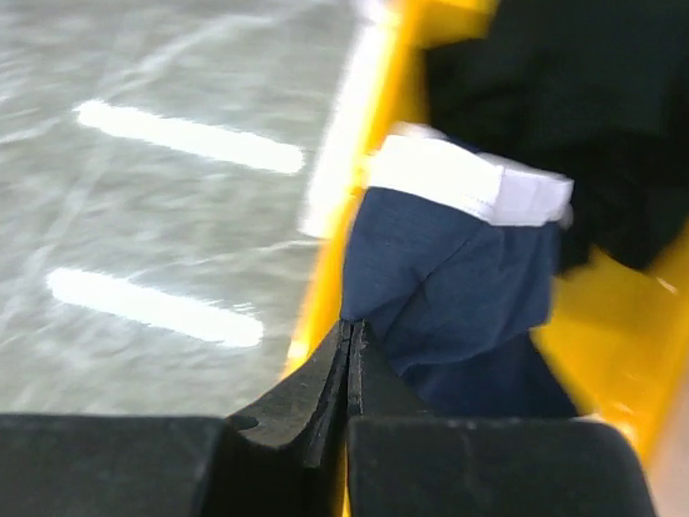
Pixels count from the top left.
**Which is nearest the camera out of the spot at pixel (x=669, y=242) and the spot at pixel (x=154, y=110)?**
Closer: the spot at pixel (x=669, y=242)

**Camera-to-spot at pixel (x=94, y=170) range?**
Estimated at 424 mm.

**How far does the camera sit from the spot at pixel (x=320, y=43)?**
Roughly 387 mm from the viewpoint.

**Give the depth of the spot at pixel (x=231, y=239) relative to the camera.**
Its depth is about 411 mm.

**Estimate the distance from the camera to the spot at pixel (x=333, y=34).**
The spot at pixel (x=333, y=34) sits about 385 mm away.

**Estimate how far from the lens the spot at pixel (x=340, y=214) is.**
334 mm.

